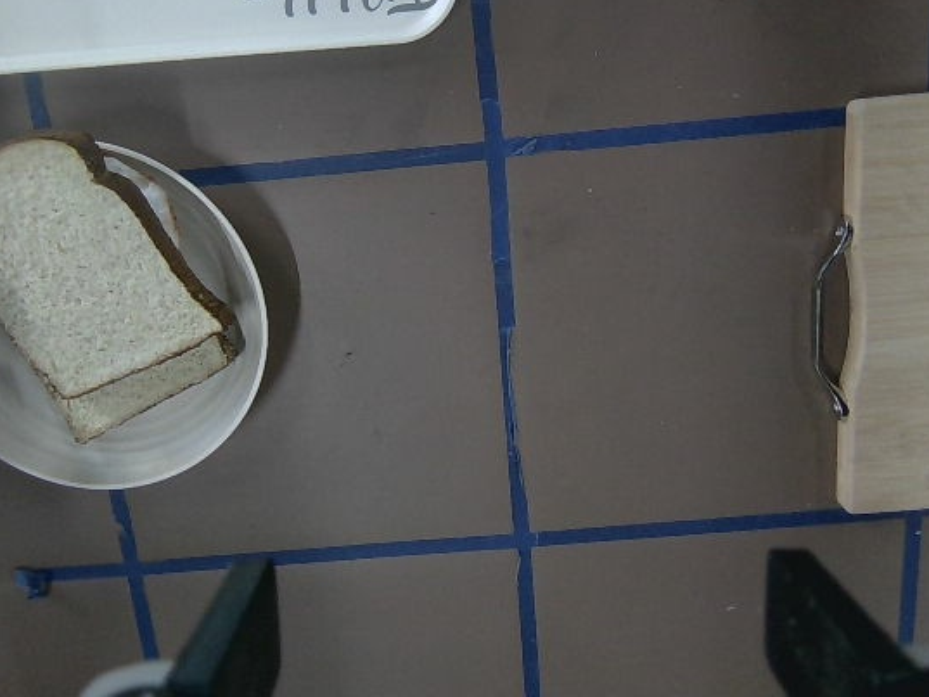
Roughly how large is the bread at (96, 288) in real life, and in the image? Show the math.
Actual size ≈ 15.8 cm
Edge pixels: (2, 146), (168, 397)
Size in pixels = √((168 - 2)² + (397 - 146)²) = 301 px
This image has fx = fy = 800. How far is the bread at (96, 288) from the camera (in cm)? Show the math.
Distance from the camera = focal length · actual size / size in pixels = 800 · 15.8 / 301 = 42.0 cm
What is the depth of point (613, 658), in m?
0.512
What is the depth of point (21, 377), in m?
0.468
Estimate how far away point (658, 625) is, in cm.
50.6
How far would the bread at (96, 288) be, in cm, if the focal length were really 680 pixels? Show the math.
Distance from the camera = focal length · actual size / size in pixels = 680 · 15.8 / 301 = 35.7 cm
